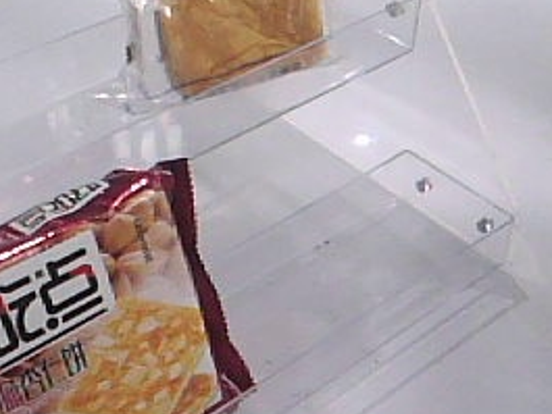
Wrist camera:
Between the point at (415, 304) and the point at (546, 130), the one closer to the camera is the point at (415, 304).
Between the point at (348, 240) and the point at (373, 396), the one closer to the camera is the point at (373, 396).
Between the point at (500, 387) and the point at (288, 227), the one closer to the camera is the point at (500, 387).
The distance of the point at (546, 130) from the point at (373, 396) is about 246mm.
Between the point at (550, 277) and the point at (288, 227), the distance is 144mm.
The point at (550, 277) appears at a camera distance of 537mm.
